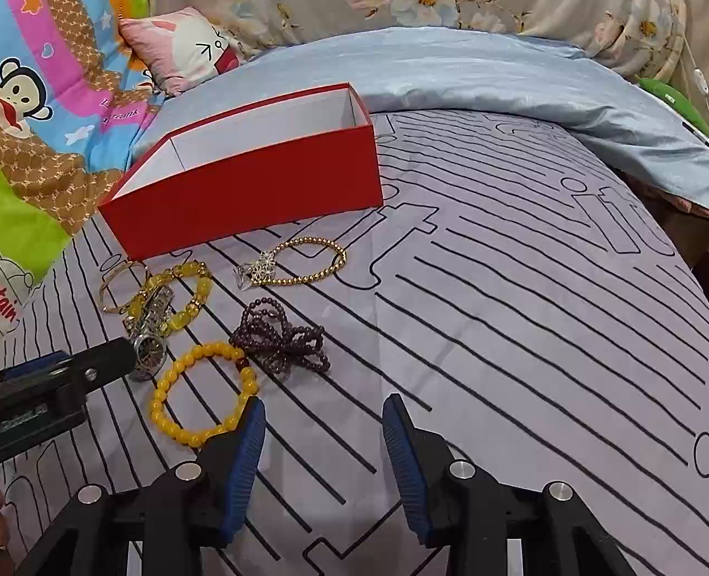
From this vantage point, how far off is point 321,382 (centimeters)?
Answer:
roughly 16.2 cm
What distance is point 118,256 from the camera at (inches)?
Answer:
roughly 11.1 in
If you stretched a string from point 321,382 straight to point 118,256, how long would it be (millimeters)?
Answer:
roughly 261 mm
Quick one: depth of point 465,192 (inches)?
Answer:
roughly 10.2 in
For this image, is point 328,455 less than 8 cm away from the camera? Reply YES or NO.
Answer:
NO
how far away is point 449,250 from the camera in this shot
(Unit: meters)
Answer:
roughly 0.213 m
